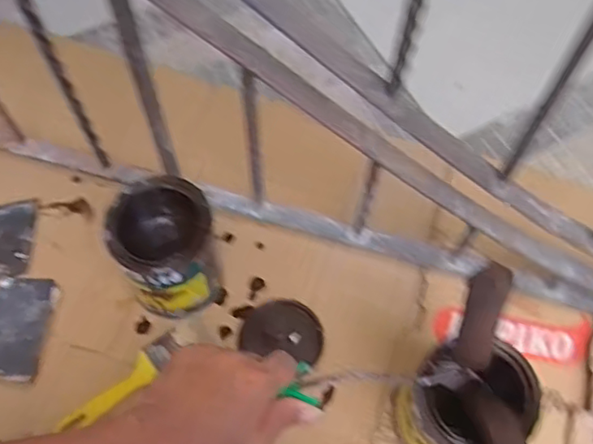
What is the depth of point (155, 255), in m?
0.588
